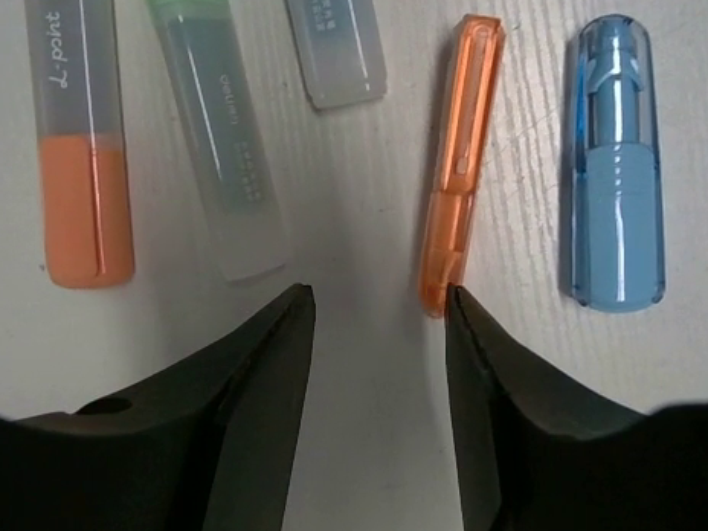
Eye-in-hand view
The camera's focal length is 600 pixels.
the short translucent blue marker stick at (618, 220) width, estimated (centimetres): 2.4
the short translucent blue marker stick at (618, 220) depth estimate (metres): 0.169
